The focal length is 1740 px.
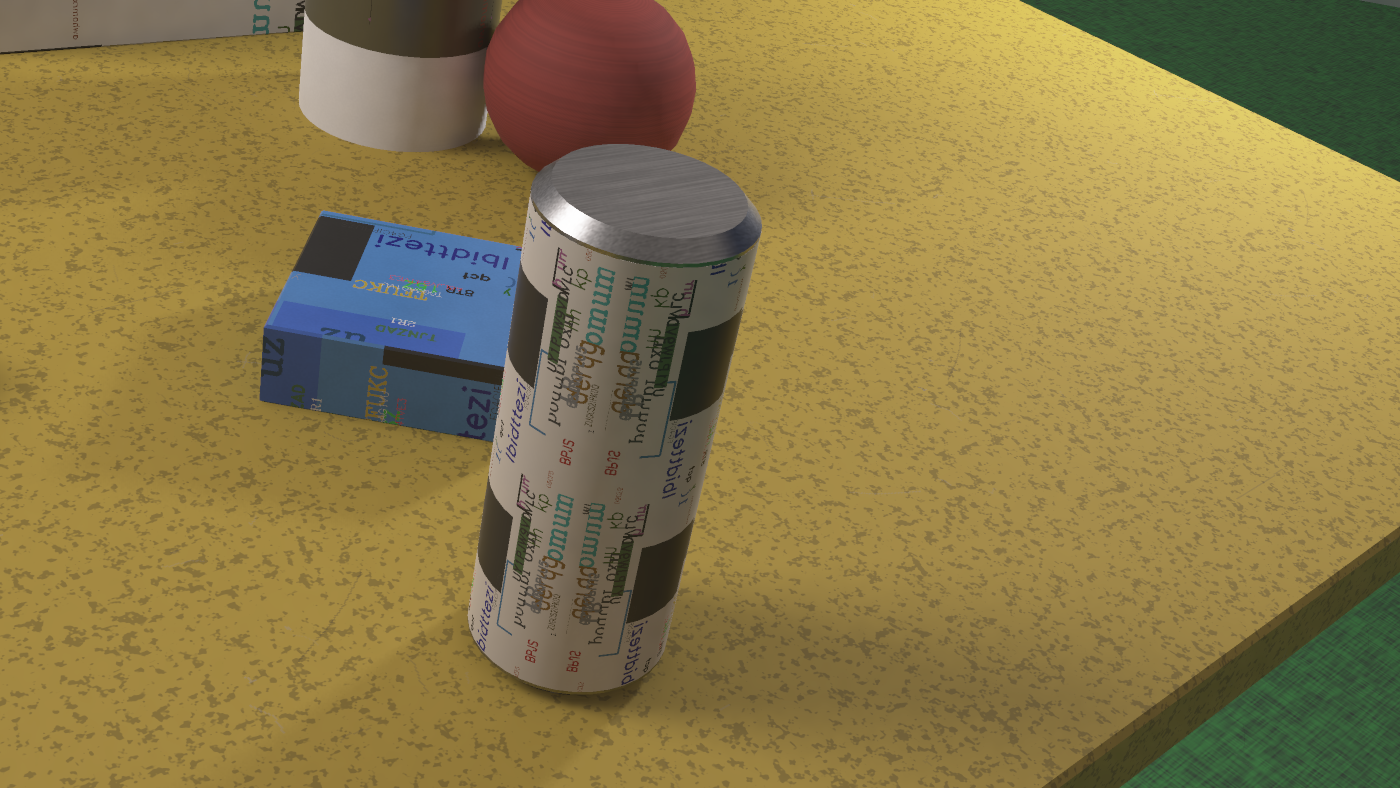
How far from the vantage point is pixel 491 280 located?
1.831ft

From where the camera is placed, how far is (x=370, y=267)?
0.551 metres

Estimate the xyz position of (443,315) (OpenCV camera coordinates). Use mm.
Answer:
(-79, -24, 535)

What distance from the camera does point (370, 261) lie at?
55.4 cm

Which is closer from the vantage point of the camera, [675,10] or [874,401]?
[874,401]

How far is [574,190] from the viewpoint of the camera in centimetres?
38.5

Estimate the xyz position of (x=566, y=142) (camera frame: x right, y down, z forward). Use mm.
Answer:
(-50, -94, 649)

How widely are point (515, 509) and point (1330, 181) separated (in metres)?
0.564

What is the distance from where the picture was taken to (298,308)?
1.716 feet

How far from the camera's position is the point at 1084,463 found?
58.5cm

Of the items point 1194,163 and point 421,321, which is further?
point 1194,163

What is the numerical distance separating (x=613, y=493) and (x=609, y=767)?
2.82 inches

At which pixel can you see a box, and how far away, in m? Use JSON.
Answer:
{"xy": [393, 326], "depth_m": 0.524}

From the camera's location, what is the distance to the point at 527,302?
394 mm

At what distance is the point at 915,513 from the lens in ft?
1.778

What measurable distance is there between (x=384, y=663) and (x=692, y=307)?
0.433ft

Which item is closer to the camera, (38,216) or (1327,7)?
(38,216)

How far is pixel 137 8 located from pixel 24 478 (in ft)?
0.983
